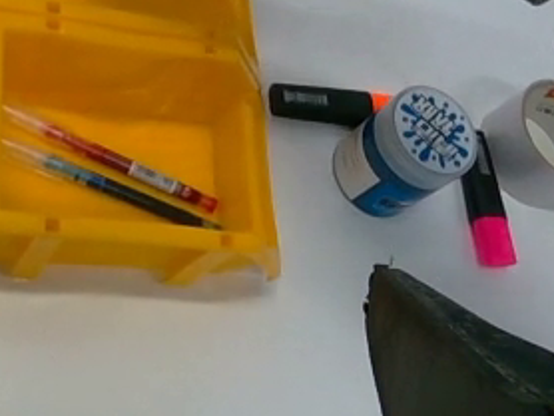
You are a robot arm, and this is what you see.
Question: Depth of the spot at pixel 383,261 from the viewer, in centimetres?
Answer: 52.8 centimetres or so.

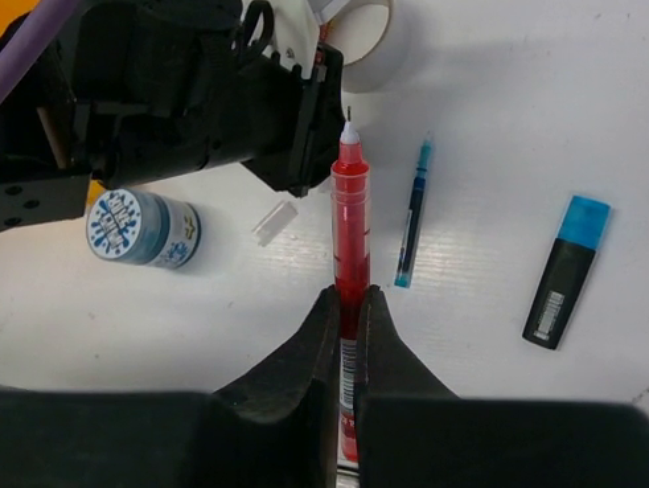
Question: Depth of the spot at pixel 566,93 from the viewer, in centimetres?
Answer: 35.8 centimetres or so.

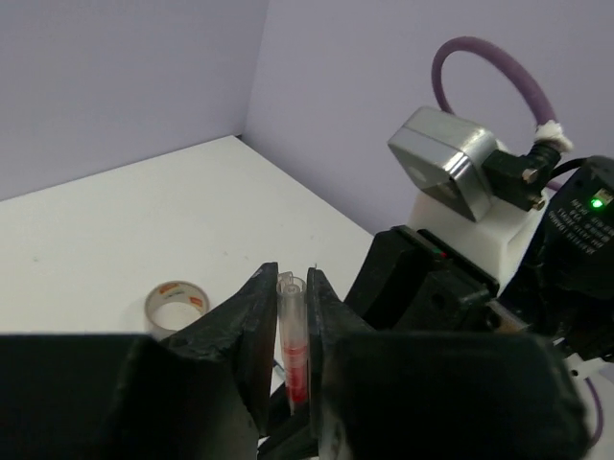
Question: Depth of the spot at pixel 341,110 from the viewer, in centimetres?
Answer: 78.1 centimetres or so.

